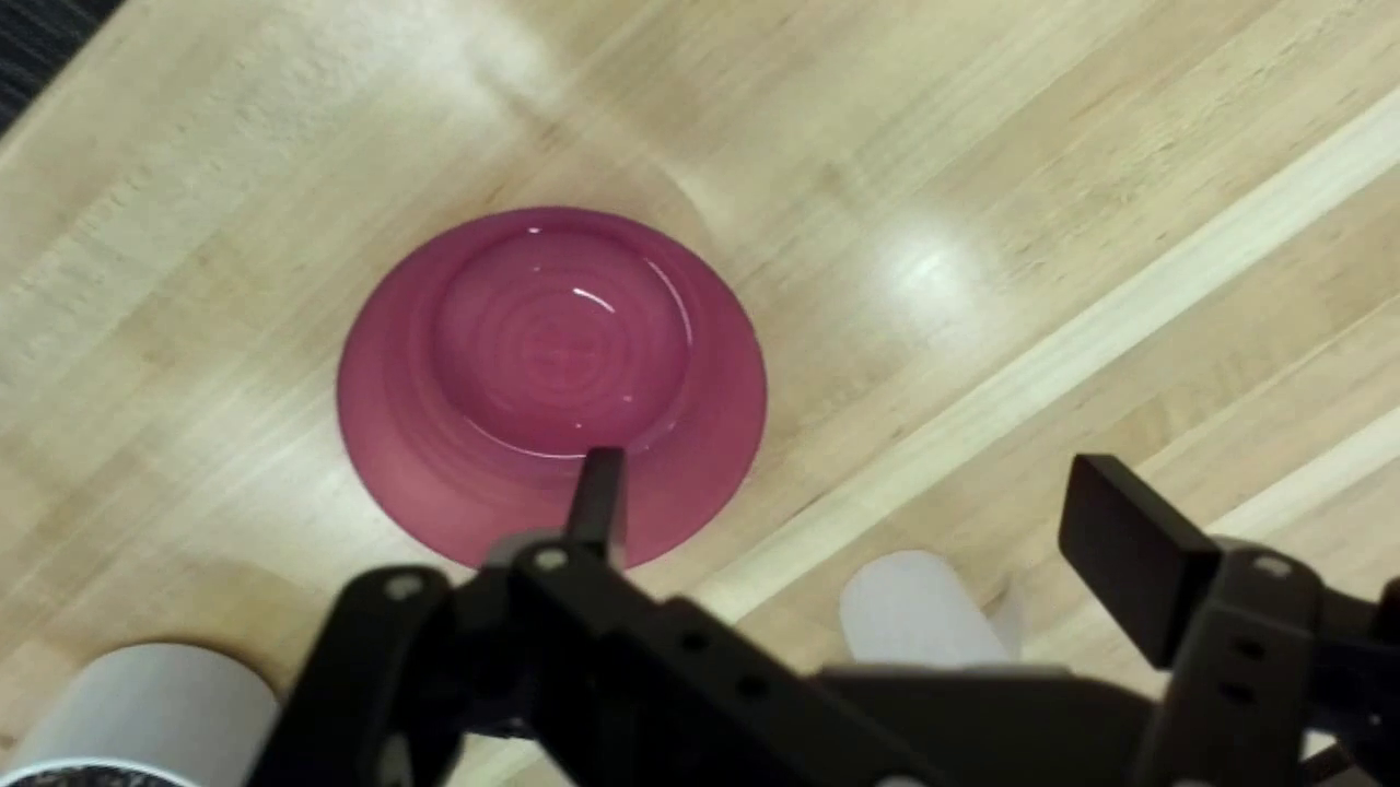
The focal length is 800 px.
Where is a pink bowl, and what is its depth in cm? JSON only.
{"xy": [551, 335], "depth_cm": 26.3}
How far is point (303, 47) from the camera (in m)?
0.21
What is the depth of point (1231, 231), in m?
0.28
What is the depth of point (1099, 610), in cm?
35.8
